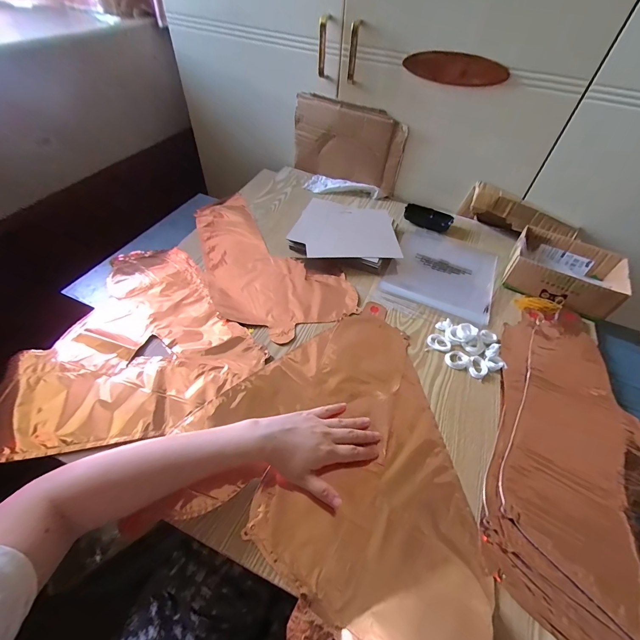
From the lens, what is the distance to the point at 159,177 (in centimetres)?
101.7

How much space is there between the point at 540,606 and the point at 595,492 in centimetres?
16.7

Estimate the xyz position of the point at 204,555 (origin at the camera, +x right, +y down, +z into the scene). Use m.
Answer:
(-0.155, 0.317, 0.429)

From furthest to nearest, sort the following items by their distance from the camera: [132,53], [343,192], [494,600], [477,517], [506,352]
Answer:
[132,53] > [343,192] > [506,352] > [477,517] > [494,600]

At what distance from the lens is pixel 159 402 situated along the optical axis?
441mm

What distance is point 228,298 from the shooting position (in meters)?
0.573

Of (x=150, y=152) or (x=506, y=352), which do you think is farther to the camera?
(x=150, y=152)

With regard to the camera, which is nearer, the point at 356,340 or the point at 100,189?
the point at 356,340

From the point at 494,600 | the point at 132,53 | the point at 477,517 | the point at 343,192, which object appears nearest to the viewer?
the point at 494,600

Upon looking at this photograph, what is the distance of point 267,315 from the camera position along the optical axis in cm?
55.5

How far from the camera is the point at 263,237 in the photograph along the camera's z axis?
702mm

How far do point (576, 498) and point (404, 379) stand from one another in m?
0.252

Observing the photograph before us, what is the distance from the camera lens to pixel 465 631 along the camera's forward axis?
289 millimetres

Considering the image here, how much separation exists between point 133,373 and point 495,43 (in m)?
0.851

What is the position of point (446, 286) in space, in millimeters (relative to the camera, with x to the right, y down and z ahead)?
(250, -66, 629)

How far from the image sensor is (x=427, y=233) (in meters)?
0.749

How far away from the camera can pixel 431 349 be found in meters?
0.528

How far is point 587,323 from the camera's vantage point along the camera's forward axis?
22.89 inches

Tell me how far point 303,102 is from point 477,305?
0.631m

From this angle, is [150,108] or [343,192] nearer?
[343,192]

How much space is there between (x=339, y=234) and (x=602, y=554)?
2.023 feet

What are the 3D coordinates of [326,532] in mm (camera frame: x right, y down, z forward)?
(7, 240, 360)

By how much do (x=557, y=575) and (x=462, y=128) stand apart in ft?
2.525
